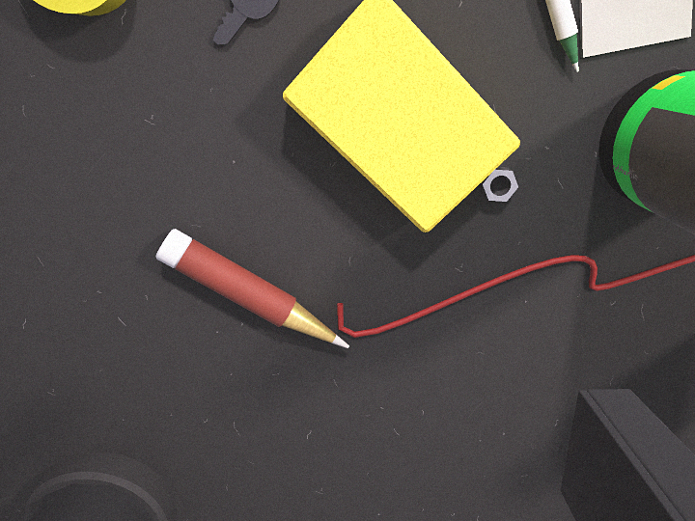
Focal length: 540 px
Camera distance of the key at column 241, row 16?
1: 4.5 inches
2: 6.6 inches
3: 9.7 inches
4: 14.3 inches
3
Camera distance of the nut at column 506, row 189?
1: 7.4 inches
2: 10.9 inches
2
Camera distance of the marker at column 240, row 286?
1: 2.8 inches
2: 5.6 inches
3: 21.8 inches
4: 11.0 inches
4
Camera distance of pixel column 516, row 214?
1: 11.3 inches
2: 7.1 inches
1
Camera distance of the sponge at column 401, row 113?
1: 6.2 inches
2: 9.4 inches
2
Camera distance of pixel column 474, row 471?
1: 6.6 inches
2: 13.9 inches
2
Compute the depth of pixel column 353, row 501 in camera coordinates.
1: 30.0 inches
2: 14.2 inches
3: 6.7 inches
2
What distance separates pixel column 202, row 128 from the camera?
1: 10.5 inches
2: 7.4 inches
1
